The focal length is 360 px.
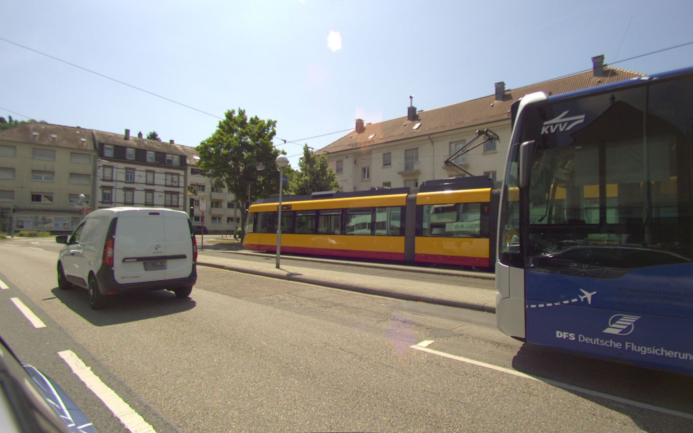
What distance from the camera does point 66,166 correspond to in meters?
52.1

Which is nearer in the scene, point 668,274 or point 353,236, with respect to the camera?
point 668,274

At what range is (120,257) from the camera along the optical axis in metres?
5.68

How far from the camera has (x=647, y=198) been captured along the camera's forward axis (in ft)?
11.5

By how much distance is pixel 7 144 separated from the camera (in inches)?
1908

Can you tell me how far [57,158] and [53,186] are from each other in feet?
12.5

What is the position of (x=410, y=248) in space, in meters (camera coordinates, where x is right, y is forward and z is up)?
(2.78, 14.54, -1.31)

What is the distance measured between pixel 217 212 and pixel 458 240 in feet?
197

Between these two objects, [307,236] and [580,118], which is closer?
[580,118]

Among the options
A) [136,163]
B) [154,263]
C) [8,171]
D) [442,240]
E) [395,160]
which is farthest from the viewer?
[136,163]

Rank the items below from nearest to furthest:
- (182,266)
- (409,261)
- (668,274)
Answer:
(668,274)
(182,266)
(409,261)

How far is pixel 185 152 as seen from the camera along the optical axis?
6773 centimetres

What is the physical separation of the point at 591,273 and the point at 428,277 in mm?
8186

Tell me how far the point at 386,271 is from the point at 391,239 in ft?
7.65

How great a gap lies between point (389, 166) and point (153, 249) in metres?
31.3

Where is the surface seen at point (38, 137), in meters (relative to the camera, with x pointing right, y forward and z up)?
(-43.85, 52.21, 11.01)

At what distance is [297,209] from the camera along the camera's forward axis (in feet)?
63.3

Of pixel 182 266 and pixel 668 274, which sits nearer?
pixel 668 274

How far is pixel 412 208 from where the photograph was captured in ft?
48.0

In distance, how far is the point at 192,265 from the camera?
6.55 metres

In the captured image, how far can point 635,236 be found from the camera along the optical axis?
397 centimetres

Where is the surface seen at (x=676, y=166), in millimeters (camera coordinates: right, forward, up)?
(2890, 3107, 414)

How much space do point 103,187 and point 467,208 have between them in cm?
5742
